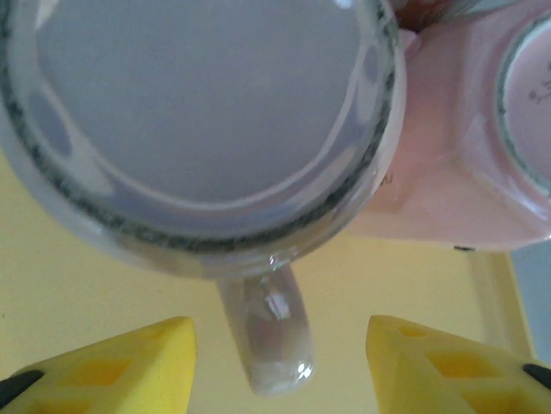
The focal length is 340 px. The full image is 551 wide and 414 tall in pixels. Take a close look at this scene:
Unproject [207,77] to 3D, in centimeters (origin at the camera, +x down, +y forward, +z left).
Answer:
(-2.4, 6.3, 1.3)

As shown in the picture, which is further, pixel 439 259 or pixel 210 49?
pixel 439 259

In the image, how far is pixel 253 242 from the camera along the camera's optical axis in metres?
0.063

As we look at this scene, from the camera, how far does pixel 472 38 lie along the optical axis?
80 millimetres

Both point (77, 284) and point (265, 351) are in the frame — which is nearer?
point (265, 351)

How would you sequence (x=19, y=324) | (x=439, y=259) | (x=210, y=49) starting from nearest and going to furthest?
(x=210, y=49)
(x=19, y=324)
(x=439, y=259)

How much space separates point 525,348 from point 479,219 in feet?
0.517

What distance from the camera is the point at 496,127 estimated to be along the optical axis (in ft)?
0.251

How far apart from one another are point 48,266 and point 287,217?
0.153 meters

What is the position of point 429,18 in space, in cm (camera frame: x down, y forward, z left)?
(-5.8, 10.4, -4.8)

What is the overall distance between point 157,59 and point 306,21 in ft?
0.096

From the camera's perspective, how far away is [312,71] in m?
0.066

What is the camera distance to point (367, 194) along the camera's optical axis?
70mm

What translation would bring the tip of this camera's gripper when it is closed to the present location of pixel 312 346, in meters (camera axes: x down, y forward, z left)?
(0.039, 0.085, -0.018)

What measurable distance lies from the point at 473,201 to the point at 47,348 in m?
0.192

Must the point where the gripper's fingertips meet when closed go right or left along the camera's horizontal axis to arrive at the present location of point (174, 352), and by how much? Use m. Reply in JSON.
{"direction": "left", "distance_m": 0.025}

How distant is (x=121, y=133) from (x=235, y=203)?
0.024 meters

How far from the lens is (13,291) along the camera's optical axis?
0.161 meters

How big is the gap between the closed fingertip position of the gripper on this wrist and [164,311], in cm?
9.9

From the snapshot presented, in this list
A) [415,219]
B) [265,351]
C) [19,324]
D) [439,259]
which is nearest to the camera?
[265,351]

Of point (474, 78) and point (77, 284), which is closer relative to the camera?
point (474, 78)

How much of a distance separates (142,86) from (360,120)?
41 mm

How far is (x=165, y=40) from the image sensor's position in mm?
62

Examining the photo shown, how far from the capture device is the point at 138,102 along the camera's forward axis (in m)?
0.061

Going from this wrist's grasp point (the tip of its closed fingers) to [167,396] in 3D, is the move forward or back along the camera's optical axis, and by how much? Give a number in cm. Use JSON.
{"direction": "back", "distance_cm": 2.1}

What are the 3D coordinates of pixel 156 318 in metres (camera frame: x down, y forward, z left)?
(0.057, 0.171, 0.061)

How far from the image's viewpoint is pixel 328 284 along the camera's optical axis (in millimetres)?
184
